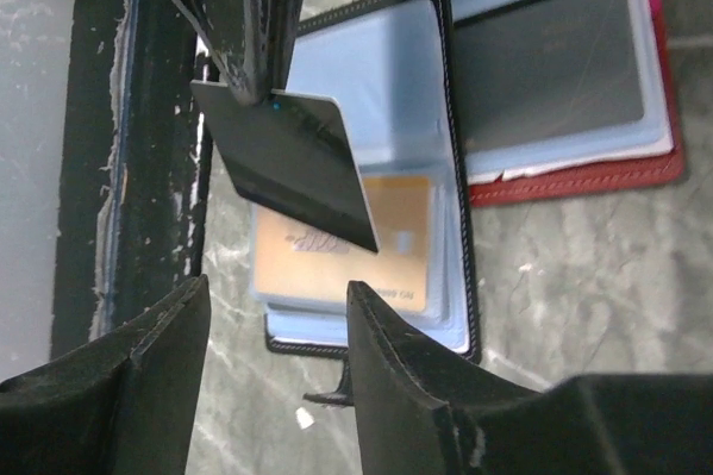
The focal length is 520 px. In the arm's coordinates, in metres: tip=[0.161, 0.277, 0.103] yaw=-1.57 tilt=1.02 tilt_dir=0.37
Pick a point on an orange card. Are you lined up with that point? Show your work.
Orange card: pixel (376, 267)
Spot straight below the gripper: (388, 278)
Offset right in the image ≈ 0.001 m
Offset up in the image ≈ 0.005 m
Image right, in the arm's axes = (cos(yaw), sin(yaw)) = (cos(-1.57), sin(-1.57)) = (0.001, -1.000)
Image up, in the arm's axes = (-sin(yaw), cos(yaw)) = (1.000, 0.001)
Move = offset right * image right + offset up * image up = 0.001 * (0.001, -1.000) + 0.005 * (1.000, 0.001) = (0.005, -0.001) m
Target = tip + move = (0.161, 0.277) + (0.005, -0.001) = (0.166, 0.276) m
Length of the move = sqrt(0.005^2 + (-0.001)^2) = 0.005 m
Lined up (within 0.02 m)? 0.005 < 0.02, so yes
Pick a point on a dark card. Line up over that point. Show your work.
Dark card: pixel (293, 166)
Spot straight below the gripper: (388, 278)
Offset right in the image ≈ 0.000 m
Offset up in the image ≈ 0.038 m
Image right, in the arm's axes = (cos(yaw), sin(yaw)) = (cos(-1.57), sin(-1.57)) = (0.001, -1.000)
Image up, in the arm's axes = (-sin(yaw), cos(yaw)) = (1.000, 0.001)
Move = offset right * image right + offset up * image up = 0.000 * (0.001, -1.000) + 0.038 * (1.000, 0.001) = (0.038, 0.000) m
Target = tip + move = (0.161, 0.277) + (0.038, 0.000) = (0.199, 0.277) m
Length of the move = sqrt(0.038^2 + 0.000^2) = 0.038 m
Lined up before moving (within 0.02 m)? 0.038 >= 0.02, so no
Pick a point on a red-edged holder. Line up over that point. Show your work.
Red-edged holder: pixel (579, 166)
Spot straight below the gripper: (388, 278)
Offset right in the image ≈ 0.075 m
Offset up in the image ≈ 0.043 m
Image right, in the arm's axes = (cos(yaw), sin(yaw)) = (cos(-1.57), sin(-1.57)) = (0.001, -1.000)
Image up, in the arm's axes = (-sin(yaw), cos(yaw)) = (1.000, 0.001)
Move = offset right * image right + offset up * image up = 0.075 * (0.001, -1.000) + 0.043 * (1.000, 0.001) = (0.043, -0.075) m
Target = tip + move = (0.161, 0.277) + (0.043, -0.075) = (0.204, 0.202) m
Length of the move = sqrt(0.043^2 + (-0.075)^2) = 0.086 m
Lined up before moving (within 0.02 m)? 0.086 >= 0.02, so no
